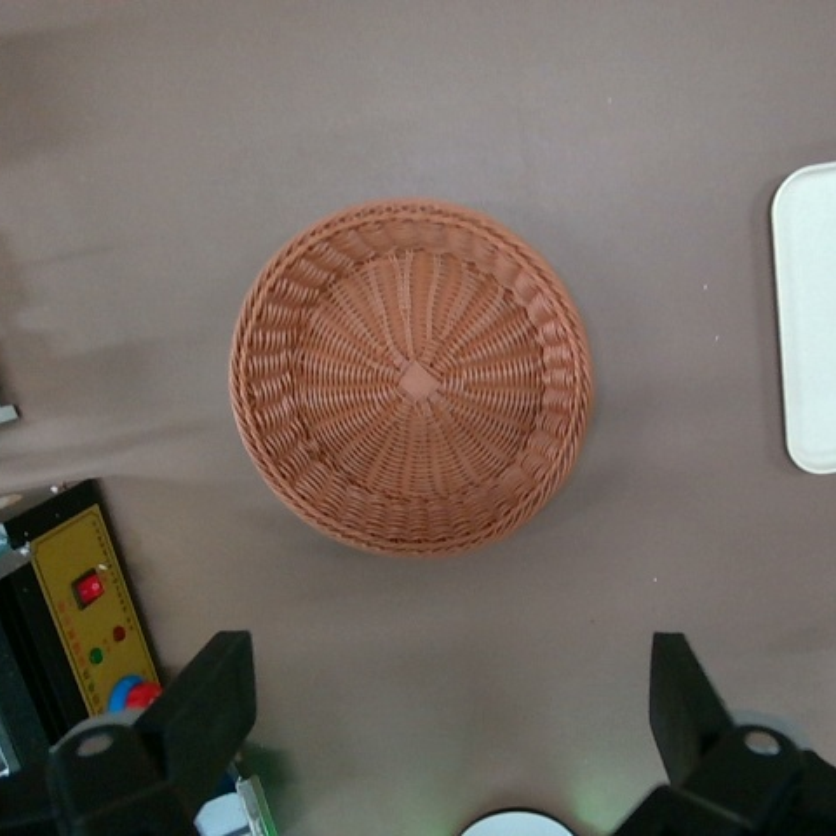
Range to the round reddish-brown wicker basket? A rough figure will do.
about 584 millimetres
Would the round reddish-brown wicker basket go between two walls 600 millimetres apart?
yep
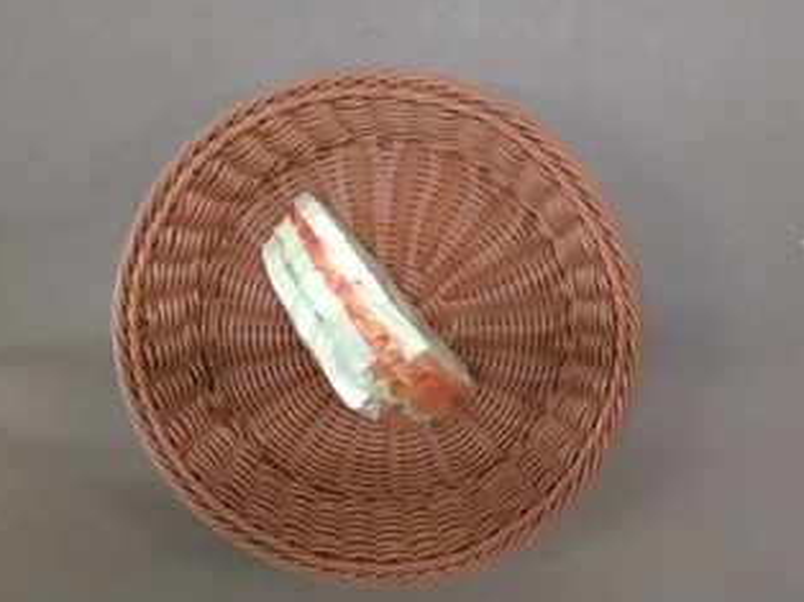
Range to the round reddish-brown wicker basket? A rough figure will do.
about 583 millimetres
